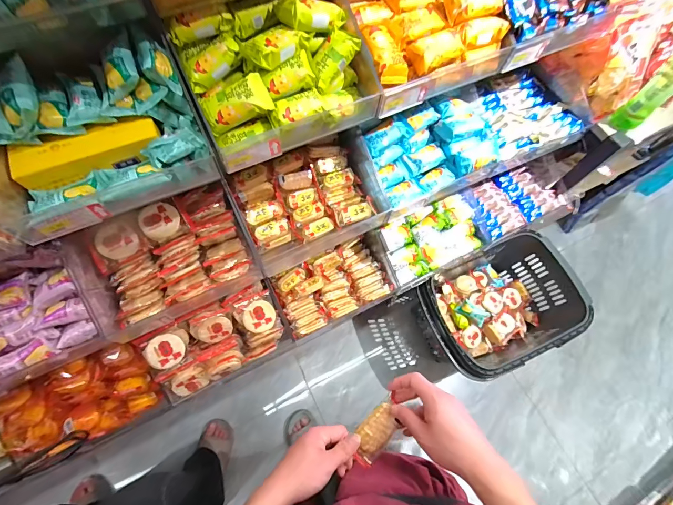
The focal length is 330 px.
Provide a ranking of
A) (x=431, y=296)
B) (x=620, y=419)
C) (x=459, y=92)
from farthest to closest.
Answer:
(x=620, y=419) > (x=431, y=296) > (x=459, y=92)

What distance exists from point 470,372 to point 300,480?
749 millimetres

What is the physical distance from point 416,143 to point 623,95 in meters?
0.54

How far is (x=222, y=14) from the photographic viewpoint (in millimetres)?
535

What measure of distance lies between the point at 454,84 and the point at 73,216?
28.09 inches

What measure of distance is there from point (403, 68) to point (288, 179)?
336 mm

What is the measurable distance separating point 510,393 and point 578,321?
0.46m

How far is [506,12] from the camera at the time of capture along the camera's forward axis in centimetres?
63.0

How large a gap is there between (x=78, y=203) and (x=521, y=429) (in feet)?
5.42

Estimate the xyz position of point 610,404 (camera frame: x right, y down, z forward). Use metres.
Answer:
(1.152, 0.637, 1.399)

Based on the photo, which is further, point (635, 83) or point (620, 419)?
point (620, 419)

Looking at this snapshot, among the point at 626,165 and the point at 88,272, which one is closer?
the point at 88,272

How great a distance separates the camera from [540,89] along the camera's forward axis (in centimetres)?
92.9

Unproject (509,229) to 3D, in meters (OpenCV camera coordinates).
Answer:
(0.505, -0.067, 0.970)

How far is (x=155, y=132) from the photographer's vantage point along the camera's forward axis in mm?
581

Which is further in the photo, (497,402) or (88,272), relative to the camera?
(497,402)

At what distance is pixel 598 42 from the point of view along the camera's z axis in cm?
80.9

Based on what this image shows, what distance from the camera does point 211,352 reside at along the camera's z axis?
2.496ft

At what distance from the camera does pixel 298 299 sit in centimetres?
86.0

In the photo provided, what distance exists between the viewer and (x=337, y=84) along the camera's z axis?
619mm

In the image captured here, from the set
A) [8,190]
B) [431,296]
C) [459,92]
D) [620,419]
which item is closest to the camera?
[8,190]

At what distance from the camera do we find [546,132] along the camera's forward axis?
847 mm

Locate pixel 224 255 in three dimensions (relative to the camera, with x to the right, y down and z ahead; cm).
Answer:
(-24.4, 0.6, 72.4)
